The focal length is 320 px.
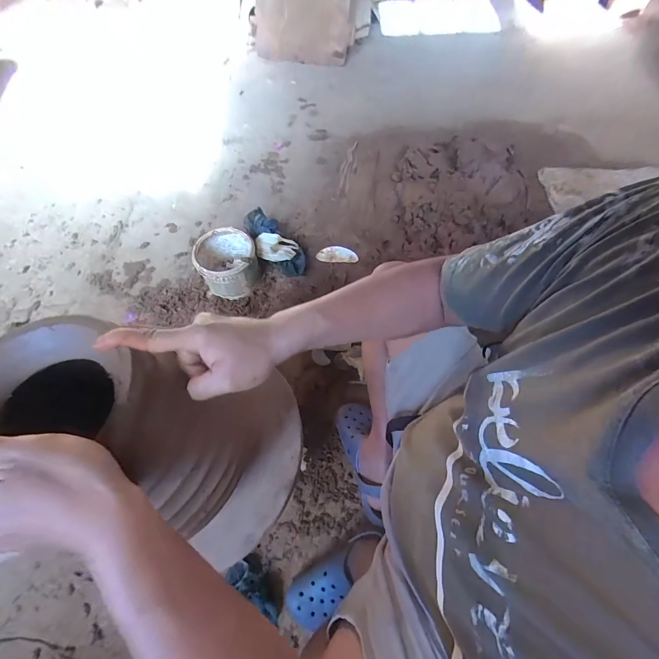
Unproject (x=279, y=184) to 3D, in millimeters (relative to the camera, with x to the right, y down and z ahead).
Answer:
(-199, -579, 1265)

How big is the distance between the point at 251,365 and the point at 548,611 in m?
0.273

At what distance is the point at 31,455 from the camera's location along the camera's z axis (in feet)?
0.670

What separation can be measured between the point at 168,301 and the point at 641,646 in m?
1.089

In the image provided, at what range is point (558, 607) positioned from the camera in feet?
0.539

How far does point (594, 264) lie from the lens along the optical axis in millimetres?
218

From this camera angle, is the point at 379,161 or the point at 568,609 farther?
the point at 379,161

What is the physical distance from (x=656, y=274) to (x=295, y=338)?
28.6cm

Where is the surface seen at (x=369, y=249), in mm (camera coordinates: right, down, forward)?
(134, -272, 1075)

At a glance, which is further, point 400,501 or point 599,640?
point 400,501

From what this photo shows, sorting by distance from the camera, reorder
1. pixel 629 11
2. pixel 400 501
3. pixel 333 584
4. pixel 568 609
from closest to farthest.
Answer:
1. pixel 568 609
2. pixel 400 501
3. pixel 333 584
4. pixel 629 11

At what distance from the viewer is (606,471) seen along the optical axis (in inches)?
6.39

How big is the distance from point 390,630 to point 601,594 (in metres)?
0.345

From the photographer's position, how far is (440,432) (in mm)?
370

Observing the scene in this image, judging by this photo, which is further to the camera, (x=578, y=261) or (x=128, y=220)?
(x=128, y=220)

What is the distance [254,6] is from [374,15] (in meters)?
0.802

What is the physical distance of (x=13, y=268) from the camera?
1.071 m

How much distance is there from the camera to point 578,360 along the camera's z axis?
0.687 feet

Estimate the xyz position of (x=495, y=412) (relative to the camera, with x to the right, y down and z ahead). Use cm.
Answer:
(13.5, 6.8, 25.9)

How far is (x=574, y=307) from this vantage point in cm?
22.2

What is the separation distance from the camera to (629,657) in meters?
0.135

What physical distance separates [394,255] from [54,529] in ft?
3.135

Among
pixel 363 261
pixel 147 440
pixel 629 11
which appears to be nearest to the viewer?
pixel 147 440
